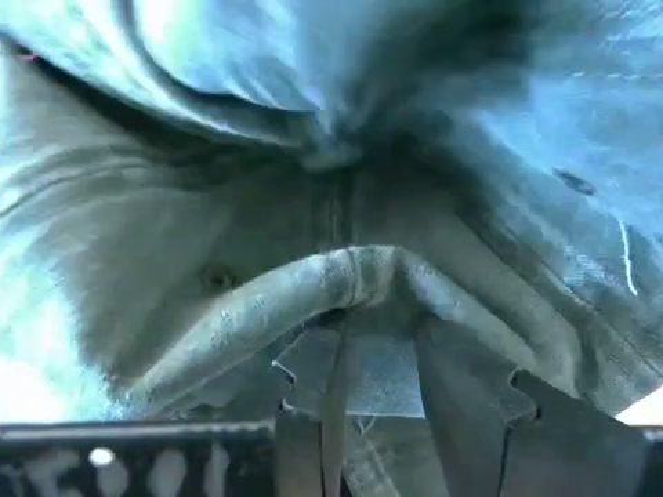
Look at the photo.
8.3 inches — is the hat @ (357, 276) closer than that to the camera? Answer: yes
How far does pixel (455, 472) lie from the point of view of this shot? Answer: 3.1 inches
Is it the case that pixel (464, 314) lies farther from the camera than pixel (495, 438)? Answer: yes
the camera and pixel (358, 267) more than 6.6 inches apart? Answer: no
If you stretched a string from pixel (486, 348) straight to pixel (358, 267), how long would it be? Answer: 1.3 inches
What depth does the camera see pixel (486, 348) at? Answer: 3.3 inches
